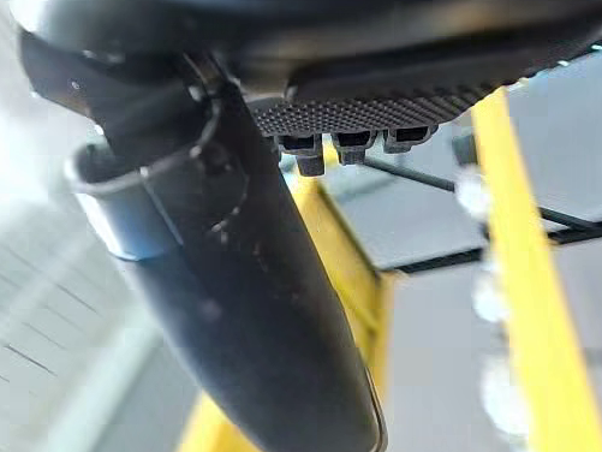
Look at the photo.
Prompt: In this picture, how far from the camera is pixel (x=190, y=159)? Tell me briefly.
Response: Its depth is about 5.3 cm.

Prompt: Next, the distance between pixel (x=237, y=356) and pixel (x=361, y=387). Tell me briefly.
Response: approx 3.7 cm

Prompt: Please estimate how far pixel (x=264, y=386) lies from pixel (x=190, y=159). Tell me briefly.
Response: approx 5.0 cm

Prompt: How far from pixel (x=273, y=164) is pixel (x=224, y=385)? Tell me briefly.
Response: I'd say 4.7 cm.

